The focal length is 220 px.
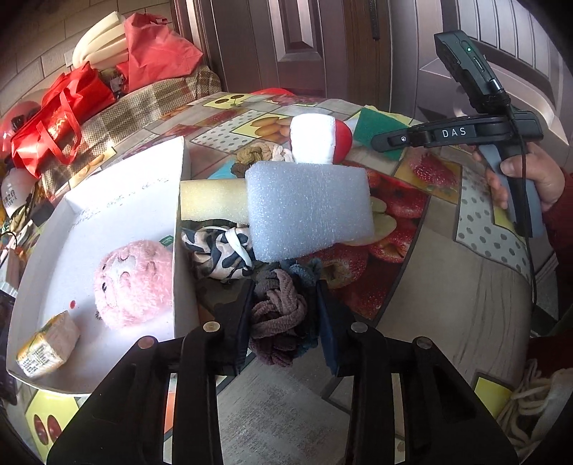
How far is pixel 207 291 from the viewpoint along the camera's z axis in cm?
14.9

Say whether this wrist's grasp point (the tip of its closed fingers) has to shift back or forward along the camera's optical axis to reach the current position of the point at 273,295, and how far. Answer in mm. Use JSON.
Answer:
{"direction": "back", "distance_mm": 34}

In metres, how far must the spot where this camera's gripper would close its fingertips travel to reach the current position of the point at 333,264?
0.046

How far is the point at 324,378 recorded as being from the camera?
0.105m

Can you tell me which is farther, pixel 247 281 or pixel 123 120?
pixel 123 120

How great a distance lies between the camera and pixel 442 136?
0.123 m

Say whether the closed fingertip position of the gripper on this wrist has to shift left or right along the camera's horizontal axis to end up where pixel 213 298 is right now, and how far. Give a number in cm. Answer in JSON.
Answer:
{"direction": "left", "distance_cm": 4.9}

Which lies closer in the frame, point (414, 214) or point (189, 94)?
point (414, 214)

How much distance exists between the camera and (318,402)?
0.096 metres

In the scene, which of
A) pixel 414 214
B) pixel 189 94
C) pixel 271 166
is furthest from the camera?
pixel 189 94

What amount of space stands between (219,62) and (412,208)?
0.866 m

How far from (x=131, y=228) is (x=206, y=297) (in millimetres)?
137

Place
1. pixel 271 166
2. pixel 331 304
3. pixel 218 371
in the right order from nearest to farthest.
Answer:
pixel 218 371, pixel 331 304, pixel 271 166

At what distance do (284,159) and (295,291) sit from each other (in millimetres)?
125

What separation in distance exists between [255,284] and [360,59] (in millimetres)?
575

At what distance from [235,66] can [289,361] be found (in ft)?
3.122

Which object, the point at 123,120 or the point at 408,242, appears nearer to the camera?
the point at 408,242

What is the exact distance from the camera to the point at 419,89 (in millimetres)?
434

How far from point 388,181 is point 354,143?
0.090m

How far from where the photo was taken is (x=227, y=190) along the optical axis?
0.399 feet

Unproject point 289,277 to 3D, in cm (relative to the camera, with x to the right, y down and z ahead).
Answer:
(0.3, 2.0, 10.3)

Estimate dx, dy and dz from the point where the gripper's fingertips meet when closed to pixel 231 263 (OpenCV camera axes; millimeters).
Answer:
(-31, -17, 1)

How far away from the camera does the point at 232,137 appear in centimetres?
33.4

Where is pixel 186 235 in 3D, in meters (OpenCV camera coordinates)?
(-0.061, 0.001, 0.130)

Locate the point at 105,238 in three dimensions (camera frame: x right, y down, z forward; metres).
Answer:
(-0.209, 0.005, 0.198)

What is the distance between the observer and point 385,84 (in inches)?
15.91

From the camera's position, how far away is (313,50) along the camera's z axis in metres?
0.562
